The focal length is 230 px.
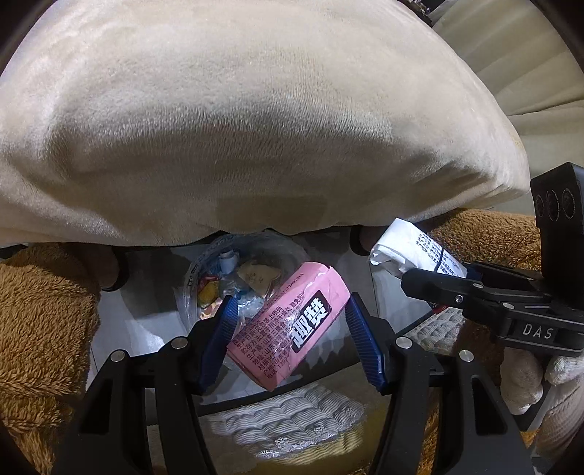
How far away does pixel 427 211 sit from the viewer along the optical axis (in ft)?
0.855

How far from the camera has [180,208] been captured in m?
0.139

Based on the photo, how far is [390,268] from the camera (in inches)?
5.25

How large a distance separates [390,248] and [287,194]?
78 mm

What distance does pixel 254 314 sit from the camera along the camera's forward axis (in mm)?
474

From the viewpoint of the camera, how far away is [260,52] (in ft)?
0.238

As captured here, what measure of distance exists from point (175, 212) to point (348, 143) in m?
0.121

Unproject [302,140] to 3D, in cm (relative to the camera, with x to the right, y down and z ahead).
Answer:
(0.4, -5.1, 10.3)

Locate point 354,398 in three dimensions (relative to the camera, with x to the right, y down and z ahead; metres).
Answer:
(0.107, 0.266, 0.315)

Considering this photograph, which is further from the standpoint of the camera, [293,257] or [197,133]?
[293,257]

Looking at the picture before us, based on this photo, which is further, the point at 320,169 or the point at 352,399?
the point at 352,399

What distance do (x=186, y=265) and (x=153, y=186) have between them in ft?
1.325

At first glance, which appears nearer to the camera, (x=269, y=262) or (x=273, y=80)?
(x=273, y=80)

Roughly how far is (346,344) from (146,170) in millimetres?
606

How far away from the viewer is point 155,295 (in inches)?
16.69

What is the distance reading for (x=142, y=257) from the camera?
42.7 centimetres

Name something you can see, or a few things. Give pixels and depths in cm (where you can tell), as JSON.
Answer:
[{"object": "pale patterned rug", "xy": [288, 420], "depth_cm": 28.9}, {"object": "large beige plush bed cover", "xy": [256, 121], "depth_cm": 8.5}, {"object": "clear-lined trash bin", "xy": [204, 270]}, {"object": "pink carton", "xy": [292, 323], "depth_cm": 9.1}]

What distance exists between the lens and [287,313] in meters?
0.092
